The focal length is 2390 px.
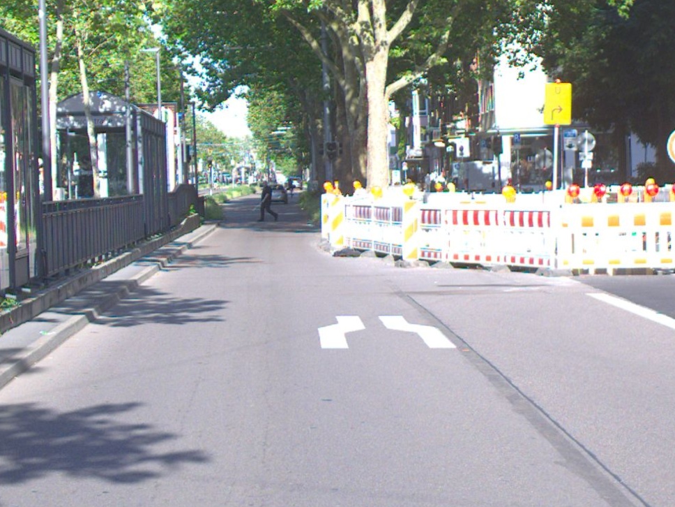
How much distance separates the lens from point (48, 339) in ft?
68.0

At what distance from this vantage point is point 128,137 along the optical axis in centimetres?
4823

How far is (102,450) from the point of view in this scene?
1339 cm

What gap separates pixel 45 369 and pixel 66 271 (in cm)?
869

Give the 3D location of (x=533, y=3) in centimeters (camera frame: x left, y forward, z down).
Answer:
(-570, 6936, -720)

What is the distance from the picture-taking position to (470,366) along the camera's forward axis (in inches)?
757

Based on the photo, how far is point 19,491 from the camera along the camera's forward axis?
11567mm

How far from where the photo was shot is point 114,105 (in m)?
43.5

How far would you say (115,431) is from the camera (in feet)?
46.9

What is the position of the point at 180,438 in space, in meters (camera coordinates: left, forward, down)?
(0.91, 13.90, 1.07)

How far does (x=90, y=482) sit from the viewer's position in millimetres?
11954

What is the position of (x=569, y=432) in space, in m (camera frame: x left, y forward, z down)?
(-1.41, 14.63, 1.08)

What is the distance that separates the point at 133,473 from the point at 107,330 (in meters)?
11.2

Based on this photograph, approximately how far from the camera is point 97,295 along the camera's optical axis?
91.7 ft

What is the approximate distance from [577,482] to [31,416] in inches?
172
